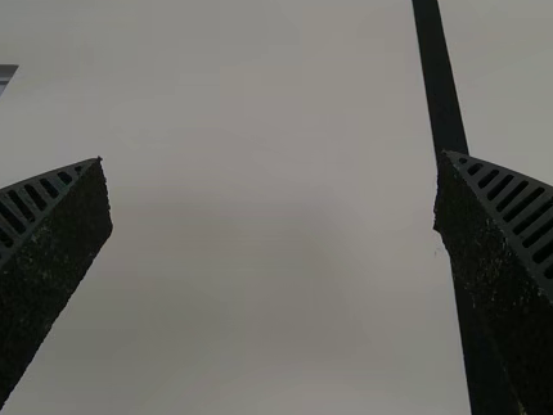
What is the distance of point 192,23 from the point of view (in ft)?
1.523

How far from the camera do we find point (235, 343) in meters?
0.292

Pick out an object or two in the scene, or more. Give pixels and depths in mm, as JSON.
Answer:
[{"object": "black strip", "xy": [437, 86], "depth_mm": 406}]

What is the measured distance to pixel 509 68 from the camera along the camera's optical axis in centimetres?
41.8

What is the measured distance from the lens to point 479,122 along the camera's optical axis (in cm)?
38.3

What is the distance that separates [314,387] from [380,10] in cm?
35.0

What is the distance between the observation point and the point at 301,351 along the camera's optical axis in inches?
11.34

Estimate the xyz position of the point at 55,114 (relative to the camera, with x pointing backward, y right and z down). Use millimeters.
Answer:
(-400, -173, -73)

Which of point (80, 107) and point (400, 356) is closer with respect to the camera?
point (400, 356)

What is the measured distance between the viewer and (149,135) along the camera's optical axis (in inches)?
15.13

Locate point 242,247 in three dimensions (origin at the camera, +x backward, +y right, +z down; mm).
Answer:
(-327, -21, 25)

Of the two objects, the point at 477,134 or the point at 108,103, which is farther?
the point at 108,103

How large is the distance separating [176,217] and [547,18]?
0.391 metres

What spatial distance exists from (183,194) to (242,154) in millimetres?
52

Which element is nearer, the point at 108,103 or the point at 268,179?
the point at 268,179

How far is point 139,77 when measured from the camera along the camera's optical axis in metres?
0.423

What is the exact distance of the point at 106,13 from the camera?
1.563 feet

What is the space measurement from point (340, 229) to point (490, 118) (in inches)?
6.34
